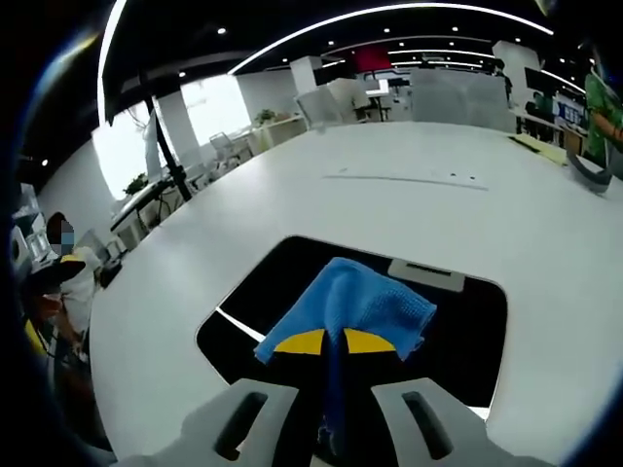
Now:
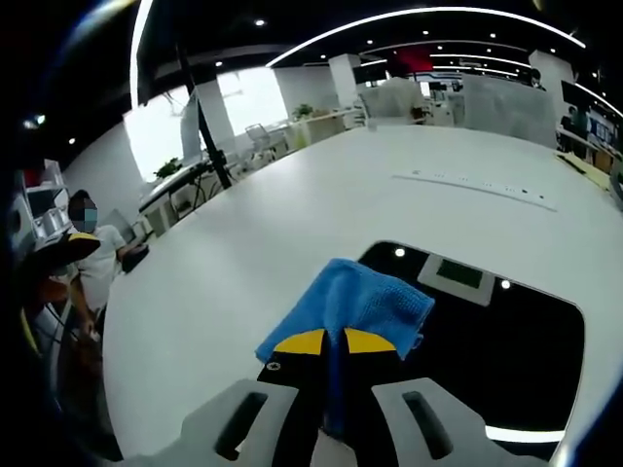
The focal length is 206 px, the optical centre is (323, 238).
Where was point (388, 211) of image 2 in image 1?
[311, 209]
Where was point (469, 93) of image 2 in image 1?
[419, 88]
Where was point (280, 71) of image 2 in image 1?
[242, 78]
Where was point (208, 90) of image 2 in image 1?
[173, 102]
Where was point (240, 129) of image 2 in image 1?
[205, 139]
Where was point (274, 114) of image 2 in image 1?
[237, 121]
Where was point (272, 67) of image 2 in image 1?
[234, 74]
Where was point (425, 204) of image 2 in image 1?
[346, 199]
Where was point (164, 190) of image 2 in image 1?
[132, 207]
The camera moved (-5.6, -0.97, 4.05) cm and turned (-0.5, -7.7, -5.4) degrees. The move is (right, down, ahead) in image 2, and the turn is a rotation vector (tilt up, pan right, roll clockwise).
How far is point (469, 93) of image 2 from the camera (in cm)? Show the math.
Match in image 1: (419, 88)
Lens distortion: too large to triangulate
Depth: about 52.0 cm
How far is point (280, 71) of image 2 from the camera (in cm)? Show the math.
Match in image 1: (242, 78)
Lens distortion: too large to triangulate
Depth: about 395.6 cm
